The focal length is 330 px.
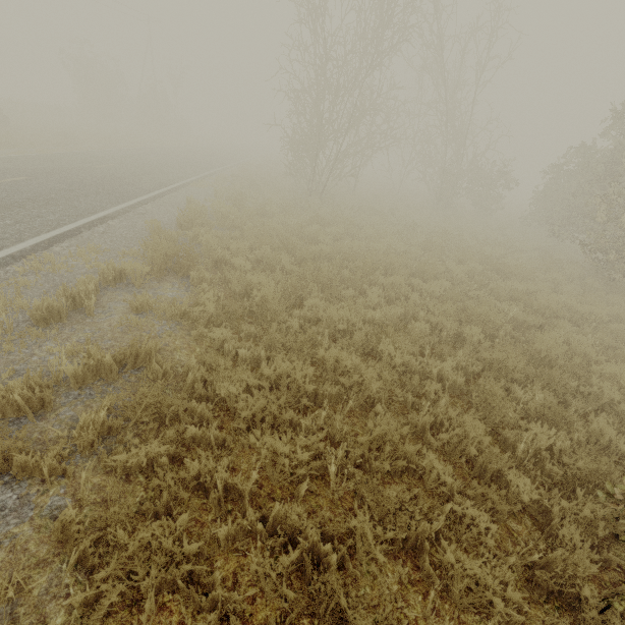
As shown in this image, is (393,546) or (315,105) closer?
(393,546)

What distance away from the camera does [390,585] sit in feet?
8.91

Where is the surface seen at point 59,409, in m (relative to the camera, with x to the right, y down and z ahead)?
(-2.78, 1.06, 3.57)

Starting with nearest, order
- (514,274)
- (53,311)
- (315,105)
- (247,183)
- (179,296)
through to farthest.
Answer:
(53,311) < (179,296) < (514,274) < (315,105) < (247,183)

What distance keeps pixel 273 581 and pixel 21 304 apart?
5.32m

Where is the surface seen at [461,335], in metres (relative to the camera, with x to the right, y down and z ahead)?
(3.08, 0.47, 6.77)

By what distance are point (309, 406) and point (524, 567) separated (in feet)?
8.89

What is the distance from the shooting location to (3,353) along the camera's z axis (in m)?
4.14

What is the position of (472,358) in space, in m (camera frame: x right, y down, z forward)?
(2.96, 0.85, 6.06)

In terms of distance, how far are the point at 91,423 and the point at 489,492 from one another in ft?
13.3

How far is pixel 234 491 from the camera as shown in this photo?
126 inches

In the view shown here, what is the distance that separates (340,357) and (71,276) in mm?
5372

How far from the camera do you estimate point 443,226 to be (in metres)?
16.8

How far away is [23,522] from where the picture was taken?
264 centimetres

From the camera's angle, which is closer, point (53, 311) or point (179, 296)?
point (53, 311)

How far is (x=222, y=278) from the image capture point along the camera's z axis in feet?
24.1

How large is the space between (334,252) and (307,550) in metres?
7.66

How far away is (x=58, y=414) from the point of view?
352 cm

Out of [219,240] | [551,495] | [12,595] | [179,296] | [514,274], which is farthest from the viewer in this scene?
[514,274]

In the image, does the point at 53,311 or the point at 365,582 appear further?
the point at 53,311

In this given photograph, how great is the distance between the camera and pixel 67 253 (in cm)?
696

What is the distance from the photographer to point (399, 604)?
8.84 ft
